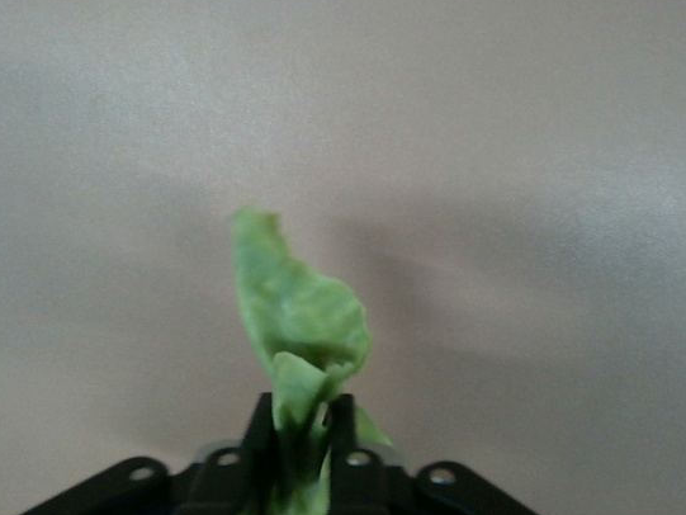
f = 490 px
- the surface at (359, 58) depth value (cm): 23
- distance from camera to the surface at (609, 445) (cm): 25
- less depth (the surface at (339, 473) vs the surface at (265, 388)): surface at (339, 473)
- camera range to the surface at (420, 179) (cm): 23
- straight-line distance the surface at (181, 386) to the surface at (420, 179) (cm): 16
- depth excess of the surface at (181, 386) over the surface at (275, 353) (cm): 10
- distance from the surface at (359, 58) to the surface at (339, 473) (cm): 18
